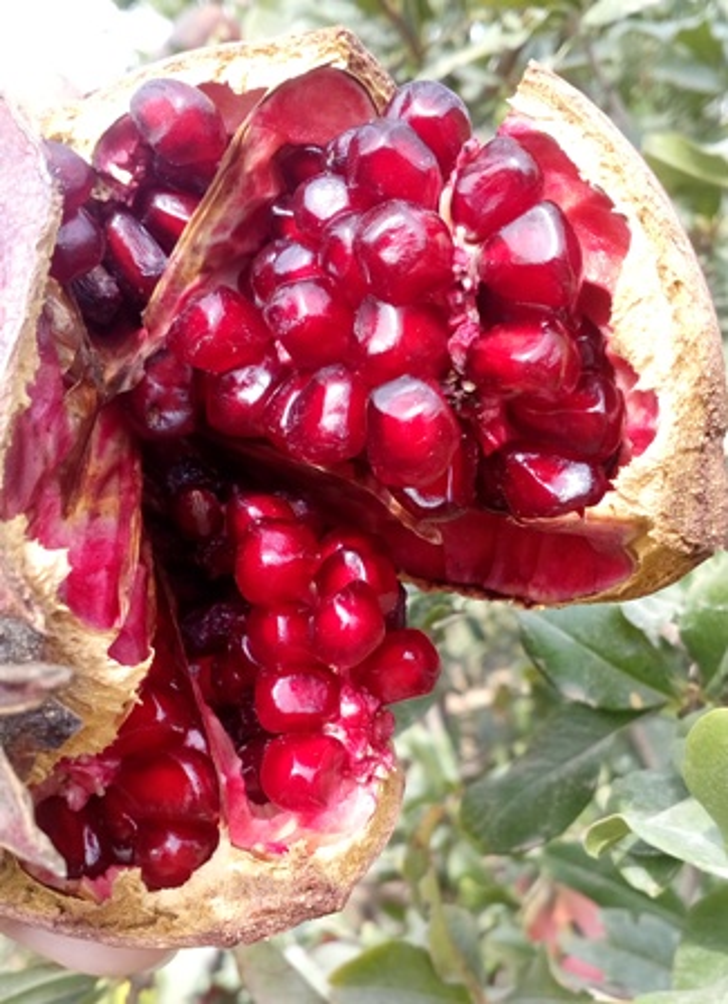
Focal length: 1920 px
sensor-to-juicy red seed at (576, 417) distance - 225 millimetres.
